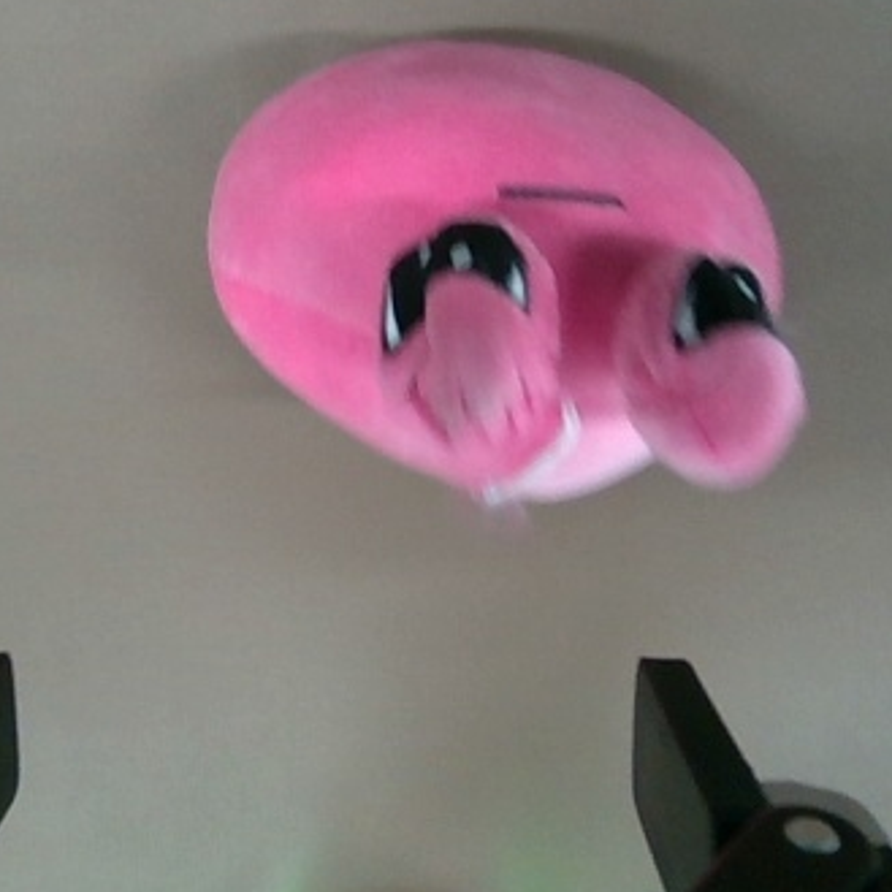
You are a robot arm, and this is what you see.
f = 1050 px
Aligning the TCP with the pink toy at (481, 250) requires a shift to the right.
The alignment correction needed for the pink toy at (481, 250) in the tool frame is 3.2 cm to the right and 7.2 cm up.
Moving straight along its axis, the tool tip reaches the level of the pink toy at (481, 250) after 9.9 cm.
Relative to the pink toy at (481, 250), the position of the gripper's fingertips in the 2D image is lower.
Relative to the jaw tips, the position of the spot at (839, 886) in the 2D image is lower.
